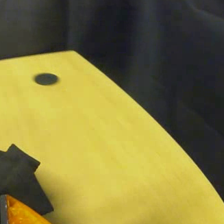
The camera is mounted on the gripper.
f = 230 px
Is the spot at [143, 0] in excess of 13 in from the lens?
Yes.
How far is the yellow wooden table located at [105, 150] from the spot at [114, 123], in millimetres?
80 mm.
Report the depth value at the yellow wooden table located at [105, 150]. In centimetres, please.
34.8 cm.
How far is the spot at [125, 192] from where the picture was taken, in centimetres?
28.7 cm.
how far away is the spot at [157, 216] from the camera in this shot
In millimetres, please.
267 mm.
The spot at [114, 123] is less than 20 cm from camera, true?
No.
